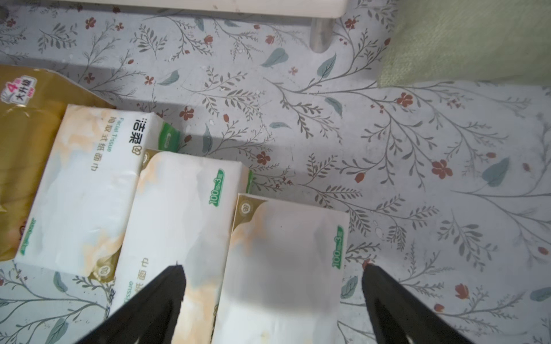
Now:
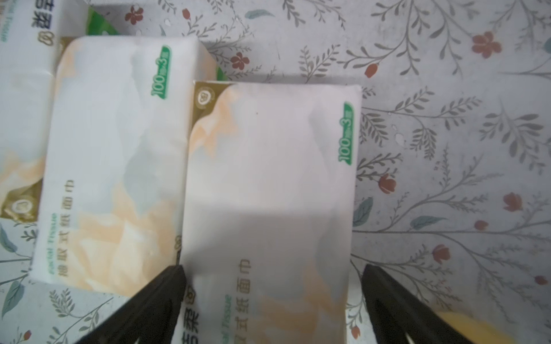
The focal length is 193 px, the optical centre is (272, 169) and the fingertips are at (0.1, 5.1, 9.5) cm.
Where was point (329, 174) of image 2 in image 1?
[324, 276]
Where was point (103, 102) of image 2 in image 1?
[175, 204]
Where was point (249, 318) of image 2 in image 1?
out of view
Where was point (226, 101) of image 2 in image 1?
[261, 214]
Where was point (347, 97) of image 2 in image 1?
[340, 222]
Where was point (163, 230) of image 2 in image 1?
[207, 300]
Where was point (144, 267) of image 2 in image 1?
[192, 330]
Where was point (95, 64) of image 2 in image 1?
[171, 175]
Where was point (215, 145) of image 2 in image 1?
[250, 245]
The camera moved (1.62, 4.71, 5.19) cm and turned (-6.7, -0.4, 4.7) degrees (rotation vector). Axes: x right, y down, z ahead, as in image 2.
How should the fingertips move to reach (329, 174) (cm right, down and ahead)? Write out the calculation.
In image 1: (324, 276)
Lens distortion: small, but non-square pixels can throw off triangulation
Estimated depth ≈ 9.0 cm
Right of the camera = (x - centre x) * depth / focal length = (329 - 272) * 9.0 / 193 = 2.7 cm
Down from the camera = (y - centre y) * depth / focal length = (174 - 169) * 9.0 / 193 = 0.2 cm
Offset = (right, down, depth) - fingertips = (2.7, 0.2, 9.0) - (0.1, 5.1, 9.5) = (2.6, -4.9, -0.5) cm
Between the fingers? no
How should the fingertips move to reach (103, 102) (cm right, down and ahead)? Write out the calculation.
In image 1: (175, 204)
Lens distortion: small, but non-square pixels can throw off triangulation
Estimated depth ≈ 10.3 cm
Right of the camera ≈ -9.0 cm
Down from the camera ≈ -3.3 cm
Offset = (right, down, depth) - fingertips = (-9.0, -3.3, 10.3) - (0.1, 5.1, 9.5) = (-9.1, -8.4, 0.8) cm
Between the fingers? no
